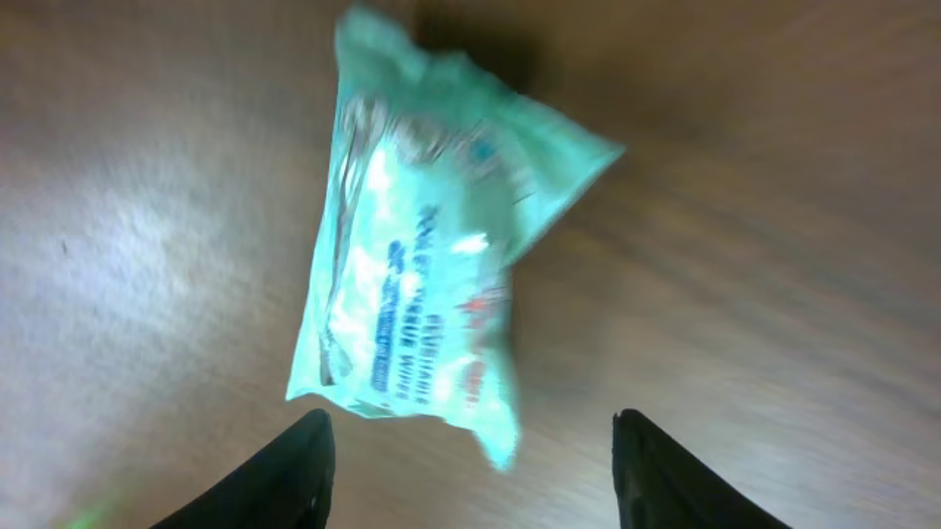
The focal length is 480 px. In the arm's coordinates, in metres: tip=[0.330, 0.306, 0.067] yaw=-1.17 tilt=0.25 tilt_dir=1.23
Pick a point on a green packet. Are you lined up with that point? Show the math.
Green packet: pixel (465, 163)
Spot straight below the gripper: (490, 359)
Offset right in the image ≈ -0.007 m
Offset up in the image ≈ 0.051 m
Image right, in the arm's axes = (cos(yaw), sin(yaw)) = (cos(-1.17), sin(-1.17)) = (0.390, -0.921)
Image up, in the arm's axes = (-sin(yaw), cos(yaw)) = (0.921, 0.390)
Move = offset right * image right + offset up * image up = -0.007 * (0.390, -0.921) + 0.051 * (0.921, 0.390) = (0.044, 0.026) m
Goal = tip + move = (0.330, 0.306) + (0.044, 0.026) = (0.374, 0.332) m
Distance to move = sqrt(0.044^2 + 0.026^2) = 0.051 m
Lined up (within 0.02 m)? 0.051 >= 0.02, so no
